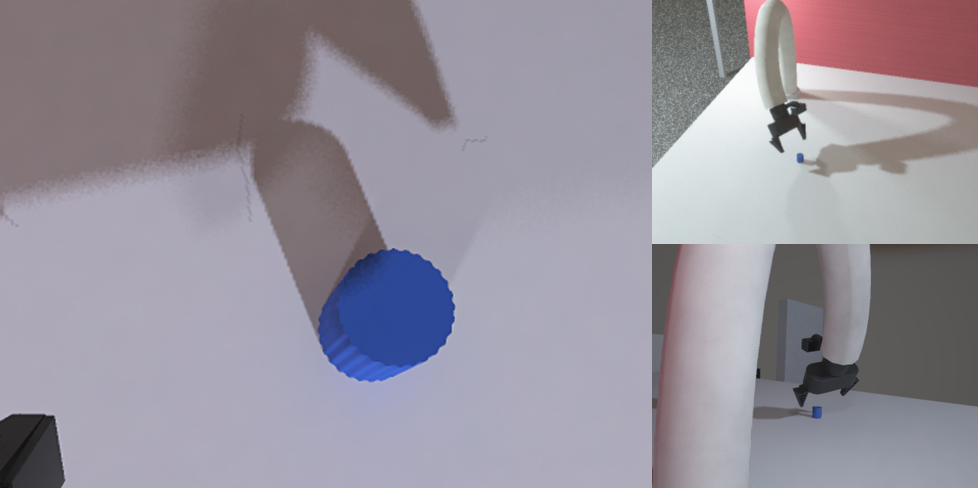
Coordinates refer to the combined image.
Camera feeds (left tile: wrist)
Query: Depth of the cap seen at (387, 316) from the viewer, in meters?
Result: approximately 0.131 meters
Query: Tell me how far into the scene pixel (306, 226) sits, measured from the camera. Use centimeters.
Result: approximately 15.9 centimeters
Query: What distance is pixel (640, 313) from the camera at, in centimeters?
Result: approximately 16.5 centimeters
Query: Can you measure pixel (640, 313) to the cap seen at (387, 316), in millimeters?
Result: approximately 69 millimeters
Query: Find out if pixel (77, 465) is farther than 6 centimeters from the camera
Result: yes
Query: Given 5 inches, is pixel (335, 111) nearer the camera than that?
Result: no
